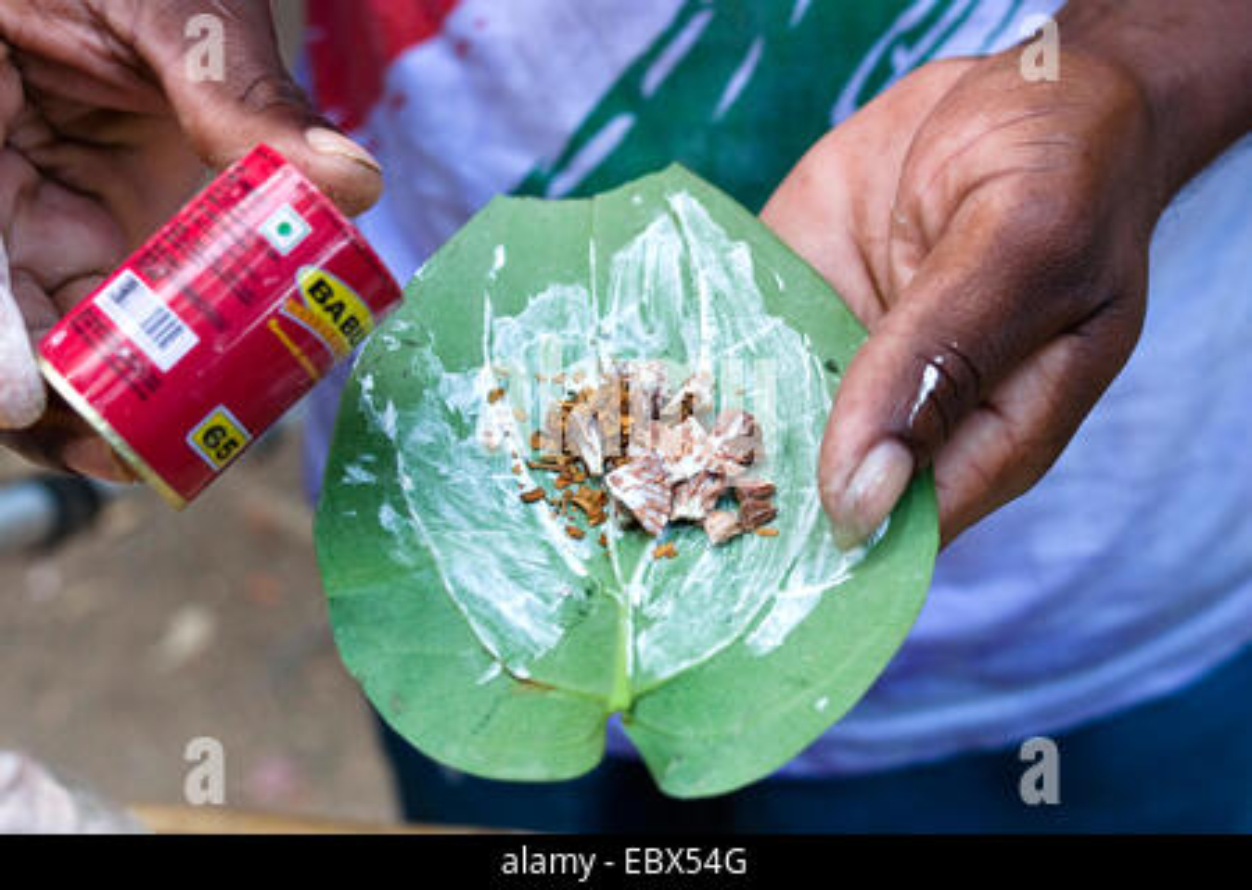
Tell me the distance from the camera to the red and yellow tin located at <218, 324>. Roughly is fine. -> roughly 39 centimetres
For the green betel leaf located at <591, 607> and the point at <452, 207>, which is farther from the camera? -> the point at <452, 207>
Is the point at <877, 763> nearer to the point the photo was taken from than the point at <454, 540>? Reply YES or NO. -> NO
I'd like the distance from the camera to the point at <538, 624>. Roughly is fine. -> roughly 42 centimetres
